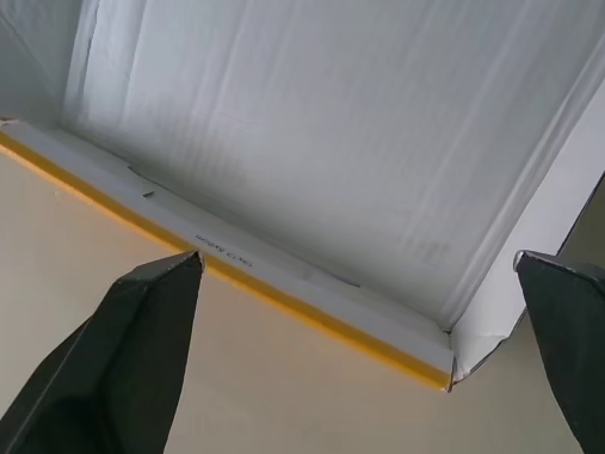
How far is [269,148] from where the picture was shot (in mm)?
206

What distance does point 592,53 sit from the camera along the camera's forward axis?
17.1cm

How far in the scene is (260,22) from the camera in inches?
7.81

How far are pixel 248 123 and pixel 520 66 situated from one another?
11.2cm

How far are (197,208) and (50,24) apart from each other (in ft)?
0.343

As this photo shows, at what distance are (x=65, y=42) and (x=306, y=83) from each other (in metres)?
0.114

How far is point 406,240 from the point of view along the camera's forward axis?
19.5cm

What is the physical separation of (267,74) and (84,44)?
89mm

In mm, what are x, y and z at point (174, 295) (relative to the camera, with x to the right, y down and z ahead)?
(-23, 12, 86)

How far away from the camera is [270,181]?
0.682 ft

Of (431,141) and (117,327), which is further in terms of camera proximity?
(431,141)

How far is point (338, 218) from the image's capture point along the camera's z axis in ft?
0.660

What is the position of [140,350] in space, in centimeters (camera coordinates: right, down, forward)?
(-2.4, 1.8, 6.9)

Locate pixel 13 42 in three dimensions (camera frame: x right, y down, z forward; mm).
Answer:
(-126, -81, 213)

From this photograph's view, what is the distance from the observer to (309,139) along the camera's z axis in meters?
0.201

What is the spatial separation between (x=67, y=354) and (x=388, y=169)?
15.3 cm

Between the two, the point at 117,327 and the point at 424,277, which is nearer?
the point at 117,327

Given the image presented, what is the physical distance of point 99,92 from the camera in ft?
0.729

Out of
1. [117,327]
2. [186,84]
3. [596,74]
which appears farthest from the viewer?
[186,84]

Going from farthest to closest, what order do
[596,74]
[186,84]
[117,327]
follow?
[186,84] → [596,74] → [117,327]

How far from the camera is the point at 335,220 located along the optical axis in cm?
20.2

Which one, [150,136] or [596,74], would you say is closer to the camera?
[596,74]
